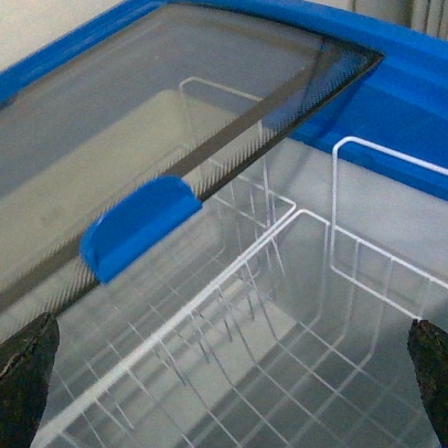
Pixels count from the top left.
how far sideways is the chest freezer seen at [368, 142] from the tool tip
139 millimeters to the right
how far do I still have to push forward to be even with the chest freezer seen at [368, 142]
283 millimeters
